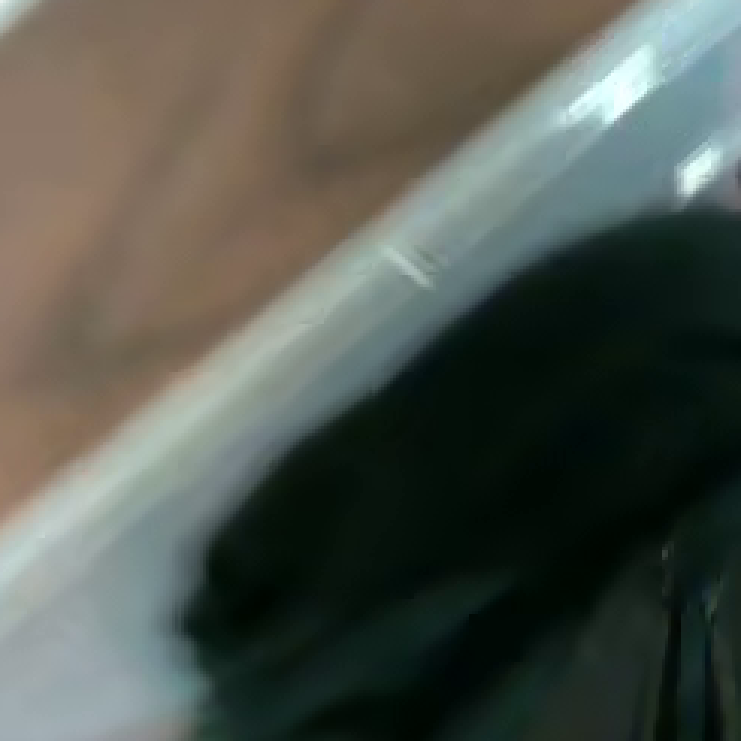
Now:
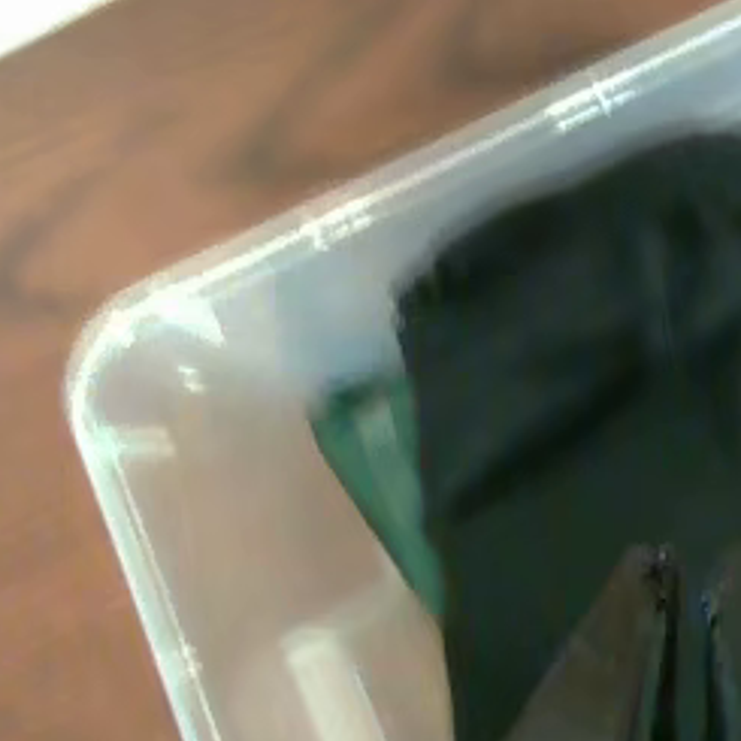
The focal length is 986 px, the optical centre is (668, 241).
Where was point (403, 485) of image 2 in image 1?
out of view
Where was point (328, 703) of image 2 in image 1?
out of view
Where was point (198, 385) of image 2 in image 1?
out of view
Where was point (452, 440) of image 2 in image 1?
out of view
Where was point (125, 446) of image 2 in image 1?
out of view
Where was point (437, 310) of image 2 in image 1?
[257, 644]
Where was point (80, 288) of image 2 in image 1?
out of view
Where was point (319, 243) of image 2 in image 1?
out of view
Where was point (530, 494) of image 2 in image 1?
out of view
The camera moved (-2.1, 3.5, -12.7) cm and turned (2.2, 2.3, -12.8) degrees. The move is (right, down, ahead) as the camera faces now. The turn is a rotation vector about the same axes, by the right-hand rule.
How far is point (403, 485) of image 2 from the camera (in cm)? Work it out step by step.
Same point in image 1: out of view, so can't triangulate
Depth by eye ≈ 32.1 cm
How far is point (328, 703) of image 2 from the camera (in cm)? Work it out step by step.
Same point in image 1: out of view, so can't triangulate
Depth by eye ≈ 26.9 cm
